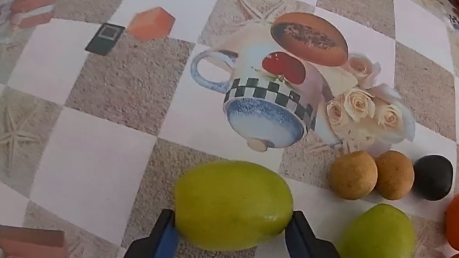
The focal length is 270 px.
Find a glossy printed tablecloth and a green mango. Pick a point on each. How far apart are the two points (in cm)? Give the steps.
Glossy printed tablecloth: pixel (120, 82), depth: about 14.5 cm
Green mango: pixel (233, 205), depth: about 9.8 cm
Offset in the image plane: about 8.8 cm
Depth offset = 14.5 - 9.8 = 4.7 cm
Distance = sqrt(offset in the image plane^2 + depth offset^2) = sqrt(8.8^2 + 4.7^2) = 10.0 cm
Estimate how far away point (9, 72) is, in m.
0.144
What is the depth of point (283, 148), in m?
0.140
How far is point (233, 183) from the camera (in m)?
0.101
